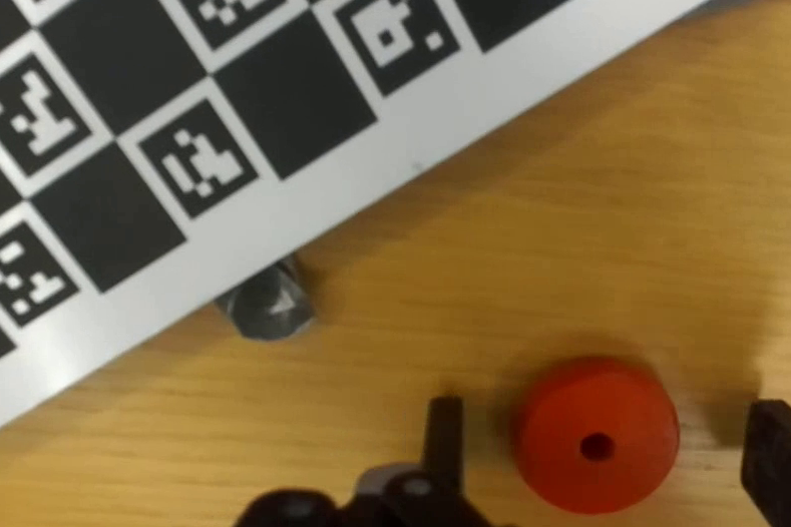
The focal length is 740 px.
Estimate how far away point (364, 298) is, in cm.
15.6
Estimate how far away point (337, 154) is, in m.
0.124
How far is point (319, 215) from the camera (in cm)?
12.8
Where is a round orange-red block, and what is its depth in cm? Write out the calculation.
Location: (596, 412)
Opposite edges: (511, 435), (679, 435)
Span in pixels = 679 - 511 = 168 px
Actual span ~ 3.6 cm
Distance from the camera = focal length * actual span / span in pixels = 740 * 3.6 / 168 = 15.9 cm
